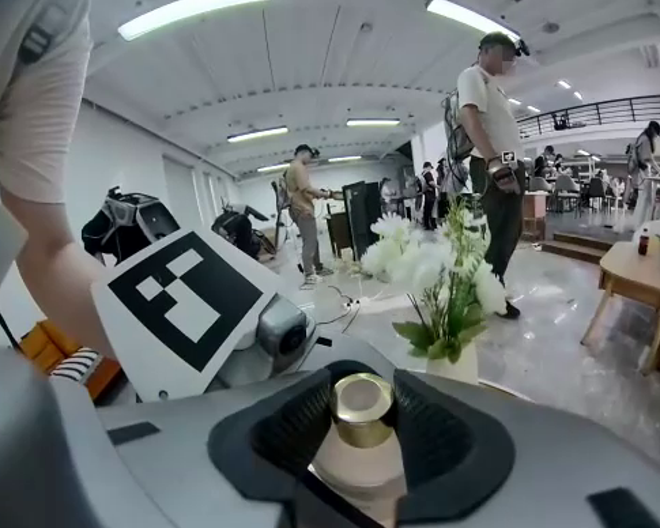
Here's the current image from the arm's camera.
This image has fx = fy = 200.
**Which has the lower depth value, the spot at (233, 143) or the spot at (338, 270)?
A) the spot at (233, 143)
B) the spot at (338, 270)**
B

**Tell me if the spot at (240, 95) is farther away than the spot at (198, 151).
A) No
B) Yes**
A

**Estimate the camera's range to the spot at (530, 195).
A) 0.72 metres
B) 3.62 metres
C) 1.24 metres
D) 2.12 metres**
D

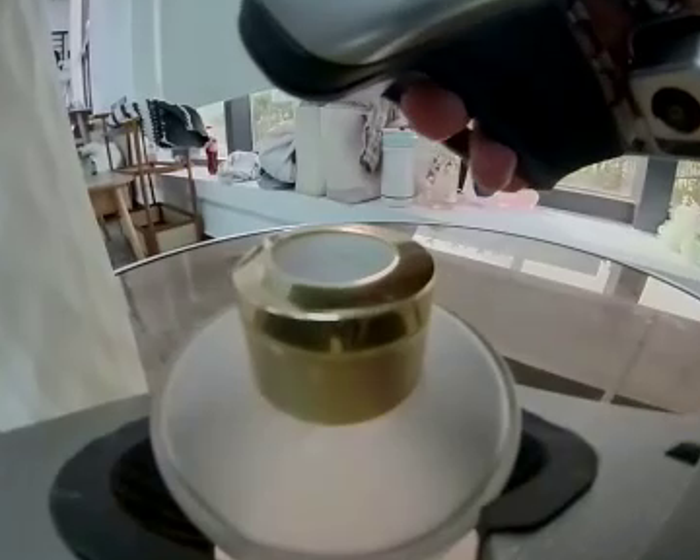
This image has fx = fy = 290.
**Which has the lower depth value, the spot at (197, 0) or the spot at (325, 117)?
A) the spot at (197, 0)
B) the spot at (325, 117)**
B

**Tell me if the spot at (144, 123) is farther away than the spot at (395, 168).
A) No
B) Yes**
B

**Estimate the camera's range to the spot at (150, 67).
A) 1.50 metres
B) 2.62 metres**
A

